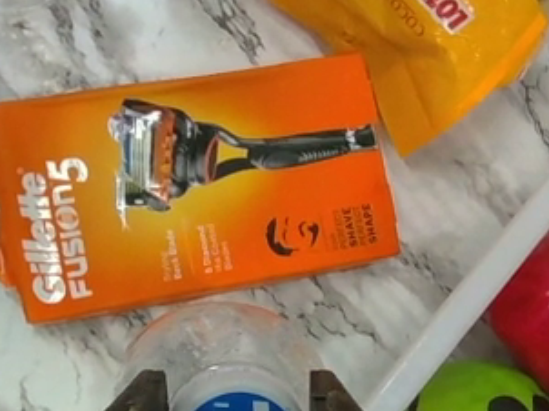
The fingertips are 8.0in off the tabletop.
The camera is 13.8in above the tabletop.
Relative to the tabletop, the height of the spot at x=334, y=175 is 0.9in.
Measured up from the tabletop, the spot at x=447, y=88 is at 2.2in.
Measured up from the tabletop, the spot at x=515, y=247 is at 4.2in.
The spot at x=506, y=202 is 0.0in above the tabletop.
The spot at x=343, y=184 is 0.9in above the tabletop.
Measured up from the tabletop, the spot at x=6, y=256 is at 0.9in.
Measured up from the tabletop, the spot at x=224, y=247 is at 0.9in.
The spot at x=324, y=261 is 1.0in above the tabletop.
